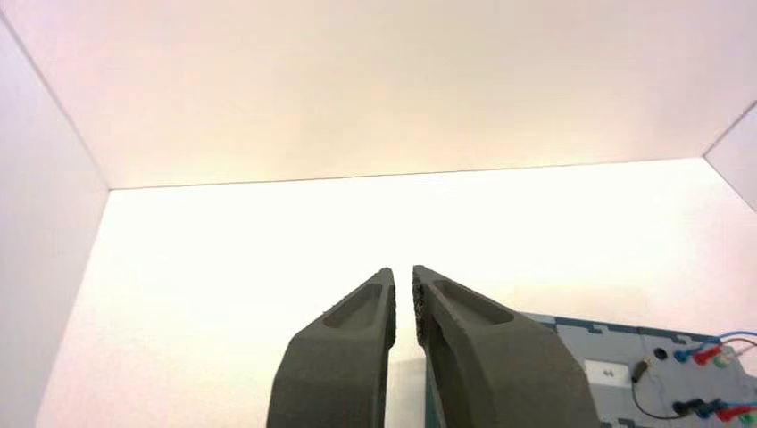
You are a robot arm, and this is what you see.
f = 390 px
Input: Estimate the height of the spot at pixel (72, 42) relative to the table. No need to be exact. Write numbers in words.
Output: Twenty-three centimetres.
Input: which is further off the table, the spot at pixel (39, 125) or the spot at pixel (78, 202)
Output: The spot at pixel (39, 125).
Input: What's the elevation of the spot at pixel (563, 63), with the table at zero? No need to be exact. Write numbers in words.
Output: Twenty centimetres.
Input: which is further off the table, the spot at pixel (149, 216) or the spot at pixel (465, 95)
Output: The spot at pixel (465, 95).
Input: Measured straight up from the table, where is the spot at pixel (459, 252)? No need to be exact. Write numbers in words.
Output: Zero centimetres.
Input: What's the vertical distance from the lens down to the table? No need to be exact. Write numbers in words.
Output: Forty-nine centimetres.
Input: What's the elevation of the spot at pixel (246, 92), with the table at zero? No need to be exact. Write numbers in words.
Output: Sixteen centimetres.
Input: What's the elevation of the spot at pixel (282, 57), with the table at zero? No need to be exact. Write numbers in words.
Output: Twenty-one centimetres.
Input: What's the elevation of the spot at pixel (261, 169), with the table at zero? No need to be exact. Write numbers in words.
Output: Two centimetres.
